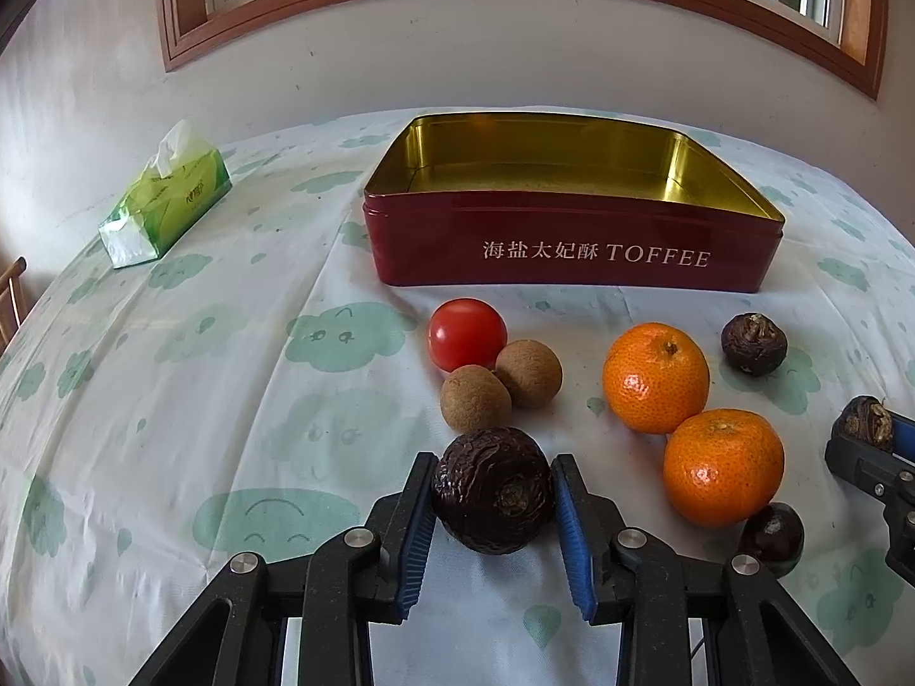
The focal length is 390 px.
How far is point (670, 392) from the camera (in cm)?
12.0
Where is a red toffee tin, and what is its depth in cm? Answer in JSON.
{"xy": [472, 196], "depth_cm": 16.2}
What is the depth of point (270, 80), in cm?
50.4
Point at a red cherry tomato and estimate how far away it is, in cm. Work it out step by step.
Pixel: (465, 327)
Edges: (428, 337), (506, 330)
Span in pixels = √((506 - 428)² + (337 - 330)²) = 78 px
Real span ≈ 3.0 cm
Depth = focal length × real span / span in pixels = 390 × 3.0 / 78 = 15.0 cm
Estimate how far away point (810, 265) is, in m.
0.231
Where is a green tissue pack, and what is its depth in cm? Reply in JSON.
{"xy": [183, 178], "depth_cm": 24.9}
